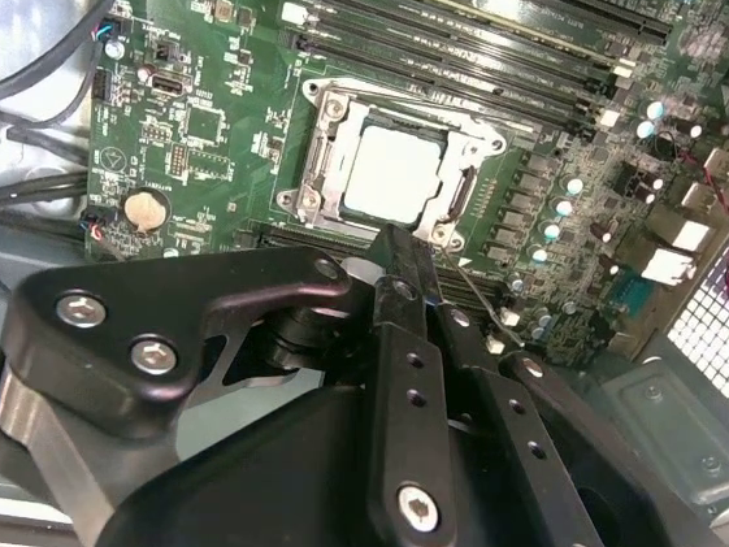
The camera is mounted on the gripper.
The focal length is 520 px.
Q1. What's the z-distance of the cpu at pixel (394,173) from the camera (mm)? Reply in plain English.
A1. The distance between the lens and the cpu at pixel (394,173) is 253 mm.

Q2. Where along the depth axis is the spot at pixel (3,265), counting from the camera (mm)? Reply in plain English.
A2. In camera coordinates, the spot at pixel (3,265) has a depth of 253 mm.

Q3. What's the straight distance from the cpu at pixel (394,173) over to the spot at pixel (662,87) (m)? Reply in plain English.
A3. From the cpu at pixel (394,173) to the spot at pixel (662,87) it is 0.137 m.

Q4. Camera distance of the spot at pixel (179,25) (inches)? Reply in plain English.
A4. Seen from the camera, the spot at pixel (179,25) lies at a depth of 8.8 in.

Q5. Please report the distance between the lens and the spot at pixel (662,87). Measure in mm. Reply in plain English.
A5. Relative to the camera, the spot at pixel (662,87) sits at a depth of 250 mm.

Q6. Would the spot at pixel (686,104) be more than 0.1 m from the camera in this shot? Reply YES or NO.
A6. YES

